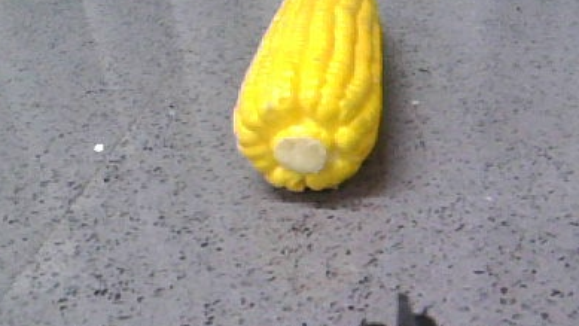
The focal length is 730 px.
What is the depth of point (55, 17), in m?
0.43
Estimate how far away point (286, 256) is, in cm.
23.3
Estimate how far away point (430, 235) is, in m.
0.24
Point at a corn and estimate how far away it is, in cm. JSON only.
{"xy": [307, 115], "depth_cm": 24.0}
